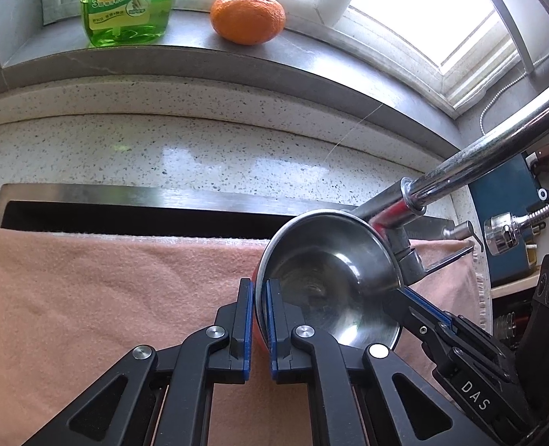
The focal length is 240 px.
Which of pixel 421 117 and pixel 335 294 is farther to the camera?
pixel 421 117

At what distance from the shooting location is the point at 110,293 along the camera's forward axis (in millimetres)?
129

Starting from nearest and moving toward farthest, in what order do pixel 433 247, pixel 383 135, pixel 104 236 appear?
pixel 104 236 < pixel 433 247 < pixel 383 135

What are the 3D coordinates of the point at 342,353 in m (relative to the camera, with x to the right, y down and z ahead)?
(0.024, 0.045, 0.071)

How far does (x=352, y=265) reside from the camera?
17.4 centimetres

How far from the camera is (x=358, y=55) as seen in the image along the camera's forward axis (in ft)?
0.93

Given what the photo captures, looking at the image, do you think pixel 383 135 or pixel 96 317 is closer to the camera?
pixel 96 317

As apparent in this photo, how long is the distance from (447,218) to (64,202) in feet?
1.91

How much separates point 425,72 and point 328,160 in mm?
316

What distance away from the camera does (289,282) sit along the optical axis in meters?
0.16

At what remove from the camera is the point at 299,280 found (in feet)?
0.54

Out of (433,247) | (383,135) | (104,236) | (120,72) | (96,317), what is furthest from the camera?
(383,135)

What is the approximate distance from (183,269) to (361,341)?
13.8cm

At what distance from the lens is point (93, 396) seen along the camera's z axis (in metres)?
0.04

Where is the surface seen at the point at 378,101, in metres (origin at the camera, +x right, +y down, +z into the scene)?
(0.135, -0.153, 0.253)

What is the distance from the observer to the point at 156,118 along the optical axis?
0.739 feet

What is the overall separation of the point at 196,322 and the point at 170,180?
0.13 metres

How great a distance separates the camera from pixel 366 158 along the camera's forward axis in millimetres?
328

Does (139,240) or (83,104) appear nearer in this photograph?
(139,240)

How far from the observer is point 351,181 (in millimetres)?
297

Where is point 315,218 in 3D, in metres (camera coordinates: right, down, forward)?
(0.027, -0.003, 0.155)

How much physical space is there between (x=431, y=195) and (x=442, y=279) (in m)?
0.17

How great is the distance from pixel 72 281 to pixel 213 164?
17.1cm
